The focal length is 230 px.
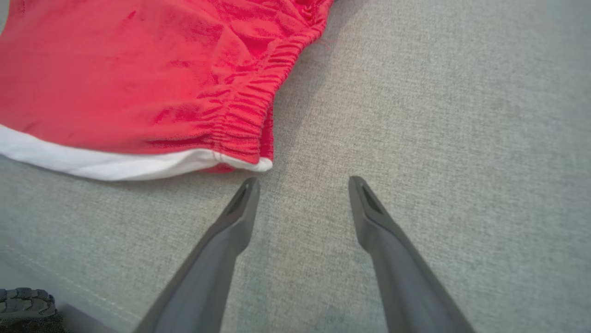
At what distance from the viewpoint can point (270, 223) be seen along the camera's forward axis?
0.353 ft

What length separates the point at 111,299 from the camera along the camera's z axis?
0.110m

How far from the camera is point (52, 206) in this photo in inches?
4.98

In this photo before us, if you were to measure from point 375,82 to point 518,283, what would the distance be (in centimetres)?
11.4

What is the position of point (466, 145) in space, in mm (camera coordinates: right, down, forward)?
(84, -10, 113)

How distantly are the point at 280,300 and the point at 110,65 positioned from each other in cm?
18.3

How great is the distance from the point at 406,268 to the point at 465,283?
0.163 feet

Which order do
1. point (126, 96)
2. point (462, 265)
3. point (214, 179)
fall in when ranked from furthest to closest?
point (126, 96) → point (214, 179) → point (462, 265)

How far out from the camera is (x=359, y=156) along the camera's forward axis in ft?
0.376

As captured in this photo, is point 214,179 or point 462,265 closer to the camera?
point 462,265

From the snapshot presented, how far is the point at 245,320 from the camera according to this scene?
9.8cm

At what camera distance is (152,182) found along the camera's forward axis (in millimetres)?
121

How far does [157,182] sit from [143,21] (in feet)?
0.405

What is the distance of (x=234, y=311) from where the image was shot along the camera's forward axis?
100mm

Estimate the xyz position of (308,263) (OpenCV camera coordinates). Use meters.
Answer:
(0.005, 0.044, 0.101)

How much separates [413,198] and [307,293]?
63 mm

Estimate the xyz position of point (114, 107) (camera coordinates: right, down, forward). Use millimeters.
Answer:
(-112, -35, 136)

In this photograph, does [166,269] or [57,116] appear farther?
[57,116]

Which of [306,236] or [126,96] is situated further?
[126,96]

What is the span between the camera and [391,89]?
0.424 feet

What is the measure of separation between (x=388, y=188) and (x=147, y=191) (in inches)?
4.86

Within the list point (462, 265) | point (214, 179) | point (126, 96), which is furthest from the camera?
point (126, 96)

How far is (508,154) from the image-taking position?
10.9cm
